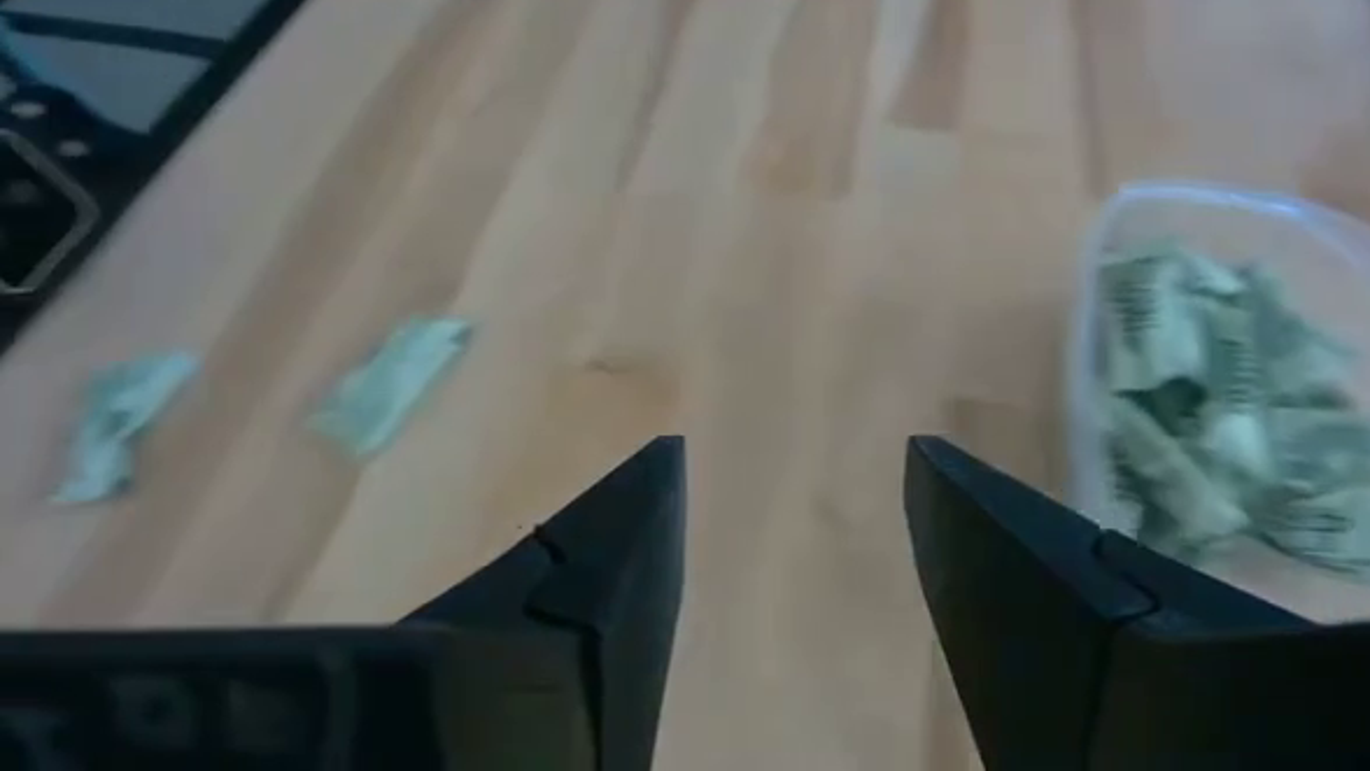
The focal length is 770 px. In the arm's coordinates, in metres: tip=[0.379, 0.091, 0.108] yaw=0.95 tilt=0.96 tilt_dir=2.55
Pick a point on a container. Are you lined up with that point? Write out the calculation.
Container: at (1347, 278)
Where the gripper would land, going straight down: (799, 662)
Error right in the image ≈ 0.201 m
Error up in the image ≈ 0.126 m
Image right, in the arm's axes = (cos(yaw), sin(yaw)) = (cos(0.95), sin(0.95)) = (0.582, 0.813)
Image up, in the arm's axes = (-sin(yaw), cos(yaw)) = (-0.813, 0.582)
Move = error right * image right + error up * image up = 0.201 * (0.582, 0.813) + 0.126 * (-0.813, 0.582) = (0.015, 0.237) m
New position = tip + move = (0.379, 0.091) + (0.015, 0.237) = (0.394, 0.328) m
Length of the move = sqrt(0.015^2 + 0.237^2) = 0.237 m
Lined up (within 0.02 m)? 0.237 >= 0.02, so no
